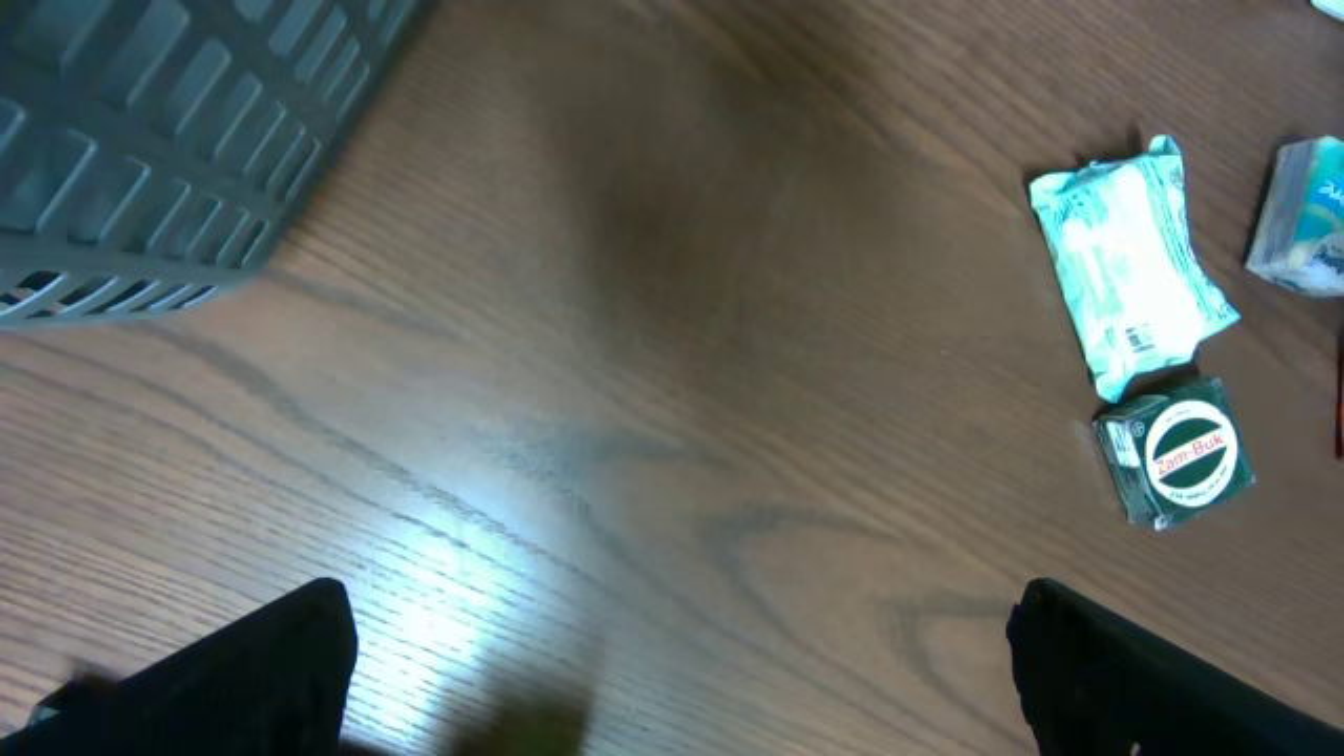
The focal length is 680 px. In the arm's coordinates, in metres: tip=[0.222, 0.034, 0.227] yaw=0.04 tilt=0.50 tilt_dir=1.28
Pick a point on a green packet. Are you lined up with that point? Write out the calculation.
Green packet: pixel (1168, 437)
Where the gripper would land: (588, 454)
Gap right in the picture ≈ 0.298 m
Gap up in the picture ≈ 0.009 m
Picture right, in the arm's axes = (cos(yaw), sin(yaw)) = (cos(0.04), sin(0.04)) = (0.999, 0.040)
Picture up, in the arm's axes = (-sin(yaw), cos(yaw)) = (-0.040, 0.999)
Move = gap right · picture right + gap up · picture up = 0.298 · (0.999, 0.040) + 0.009 · (-0.040, 0.999) = (0.297, 0.021) m
Target = tip + move = (0.222, 0.034) + (0.297, 0.021) = (0.519, 0.055) m
Distance to move = √(0.297² + 0.021²) = 0.298 m
Lined up (within 0.02 m)? 0.298 ≥ 0.02, so no
